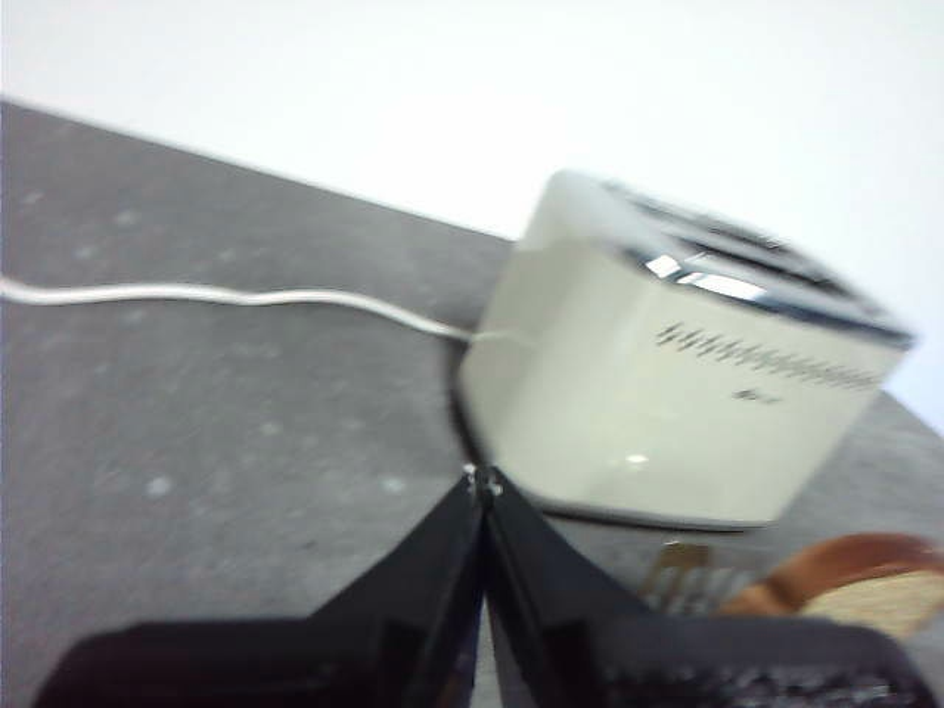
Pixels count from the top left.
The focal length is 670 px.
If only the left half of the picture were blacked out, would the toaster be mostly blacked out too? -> No.
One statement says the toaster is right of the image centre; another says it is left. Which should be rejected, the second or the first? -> The second.
